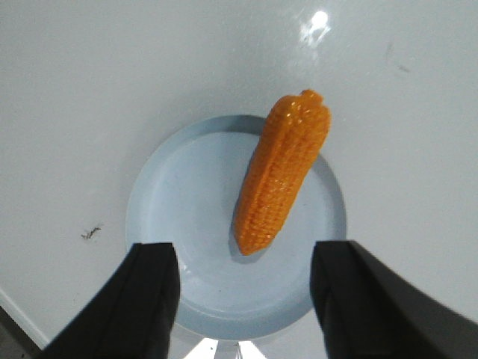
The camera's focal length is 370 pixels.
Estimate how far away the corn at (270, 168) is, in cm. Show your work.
True size ≈ 4.1 cm
Edges: (251, 160), (301, 183)
Size in the image = √((301 − 251)² + (183 − 160)²) = 55 px
Distance = focal length × true size ÷ size in the image = 370 × 4.1 ÷ 55 = 27.6 cm
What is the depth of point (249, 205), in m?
0.277
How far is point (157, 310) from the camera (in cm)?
8.4
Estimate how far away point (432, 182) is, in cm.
32.4
